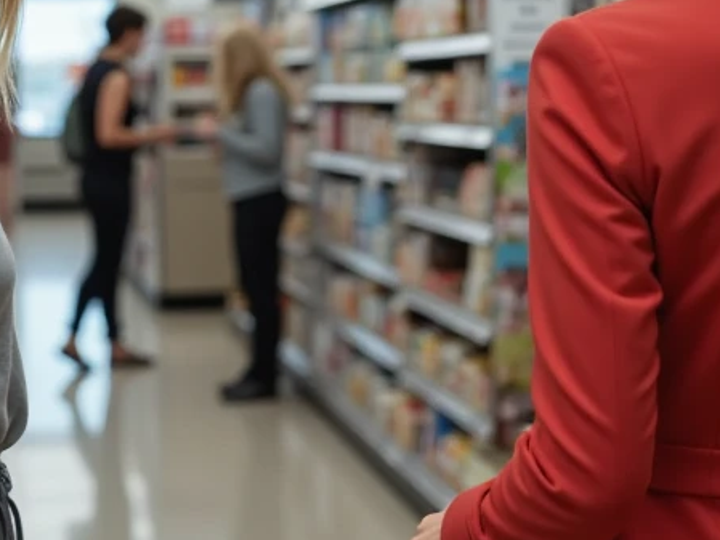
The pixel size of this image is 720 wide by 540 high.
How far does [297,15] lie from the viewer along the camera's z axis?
29.2ft

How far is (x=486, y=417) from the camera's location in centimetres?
493

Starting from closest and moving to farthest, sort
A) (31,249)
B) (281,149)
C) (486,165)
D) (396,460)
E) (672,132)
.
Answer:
(672,132) → (486,165) → (396,460) → (281,149) → (31,249)

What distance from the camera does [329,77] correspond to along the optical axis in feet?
25.1

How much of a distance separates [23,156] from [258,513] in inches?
607

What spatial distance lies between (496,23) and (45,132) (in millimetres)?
17079

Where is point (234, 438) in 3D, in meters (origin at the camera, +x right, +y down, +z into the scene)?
(-0.57, 0.76, 6.80)

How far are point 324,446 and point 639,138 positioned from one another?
5598 mm

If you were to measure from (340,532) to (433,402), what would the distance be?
592mm

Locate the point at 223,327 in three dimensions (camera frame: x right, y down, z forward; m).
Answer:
(-0.92, 0.39, 10.02)

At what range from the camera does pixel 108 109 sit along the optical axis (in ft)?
26.4

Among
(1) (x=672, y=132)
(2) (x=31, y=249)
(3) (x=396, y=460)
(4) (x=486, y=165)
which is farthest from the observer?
(2) (x=31, y=249)

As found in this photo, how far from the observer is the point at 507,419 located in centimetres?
487

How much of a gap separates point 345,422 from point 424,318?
824mm

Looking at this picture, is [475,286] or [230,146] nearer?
[475,286]

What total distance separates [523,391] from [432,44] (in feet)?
4.78

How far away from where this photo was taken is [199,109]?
37.6 feet

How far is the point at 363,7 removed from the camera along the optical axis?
6982 mm

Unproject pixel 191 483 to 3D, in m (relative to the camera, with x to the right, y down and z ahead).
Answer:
(-0.67, 0.85, 5.98)

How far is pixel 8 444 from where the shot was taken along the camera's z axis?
5.18 ft

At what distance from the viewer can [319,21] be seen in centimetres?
781

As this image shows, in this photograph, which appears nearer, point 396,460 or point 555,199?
point 555,199

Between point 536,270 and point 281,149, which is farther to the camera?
point 281,149
